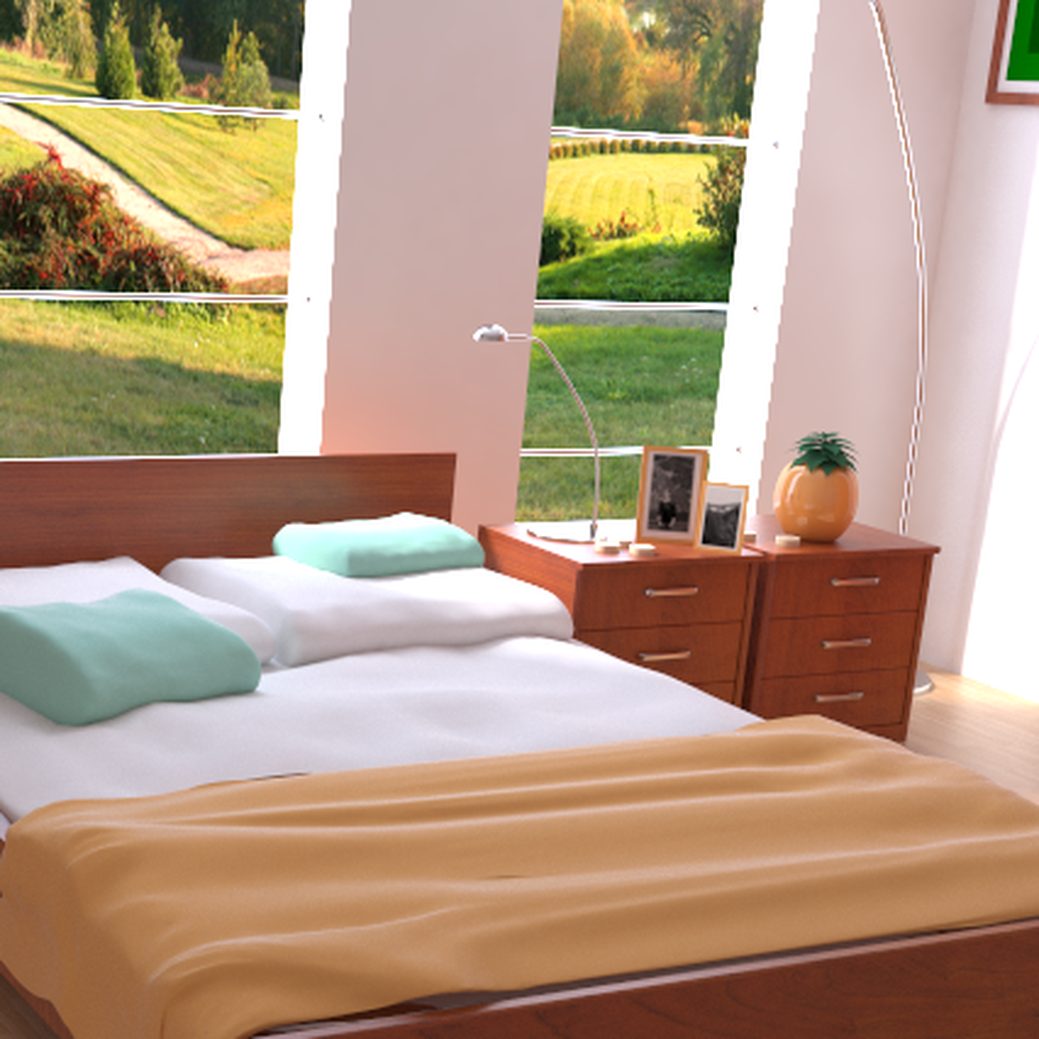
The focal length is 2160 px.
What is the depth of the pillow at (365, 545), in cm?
417.5
